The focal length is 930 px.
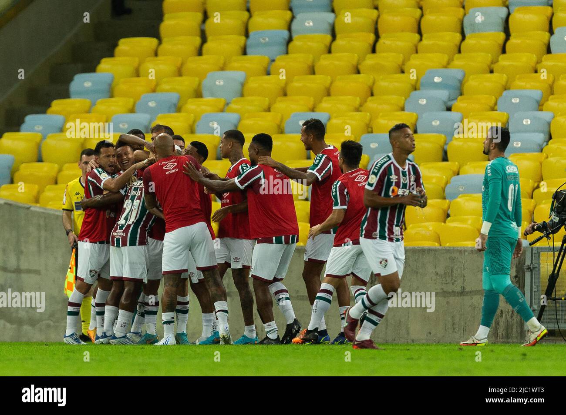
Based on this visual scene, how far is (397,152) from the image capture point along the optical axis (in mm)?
8016

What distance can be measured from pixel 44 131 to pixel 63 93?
7.00 feet

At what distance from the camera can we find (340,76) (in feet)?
52.1

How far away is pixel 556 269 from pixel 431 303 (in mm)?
1423

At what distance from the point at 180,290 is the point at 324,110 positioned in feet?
19.0

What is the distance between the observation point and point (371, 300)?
26.1 ft

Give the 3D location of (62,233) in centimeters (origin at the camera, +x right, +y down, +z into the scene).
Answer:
(-275, 32, 1160)

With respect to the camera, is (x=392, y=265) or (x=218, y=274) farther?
(x=218, y=274)

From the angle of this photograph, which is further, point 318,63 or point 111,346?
point 318,63

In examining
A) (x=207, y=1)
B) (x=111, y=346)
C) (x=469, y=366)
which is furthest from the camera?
(x=207, y=1)

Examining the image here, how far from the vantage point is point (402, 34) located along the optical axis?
16.5m

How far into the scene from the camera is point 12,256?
11758 millimetres

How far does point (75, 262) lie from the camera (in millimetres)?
10922

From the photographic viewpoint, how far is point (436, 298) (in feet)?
34.6

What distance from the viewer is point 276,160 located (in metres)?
13.8

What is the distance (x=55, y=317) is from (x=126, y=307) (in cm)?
243

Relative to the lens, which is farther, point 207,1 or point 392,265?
point 207,1

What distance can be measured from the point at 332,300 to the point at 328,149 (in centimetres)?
197

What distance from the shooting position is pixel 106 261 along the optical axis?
1016cm

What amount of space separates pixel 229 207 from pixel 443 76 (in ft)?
21.7

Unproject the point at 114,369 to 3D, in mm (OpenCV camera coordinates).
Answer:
(-1222, 1176, 6738)

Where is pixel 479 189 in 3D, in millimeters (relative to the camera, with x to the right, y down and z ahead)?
(2597, -236, 12320)

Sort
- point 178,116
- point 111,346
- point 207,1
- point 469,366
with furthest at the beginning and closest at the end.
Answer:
1. point 207,1
2. point 178,116
3. point 111,346
4. point 469,366
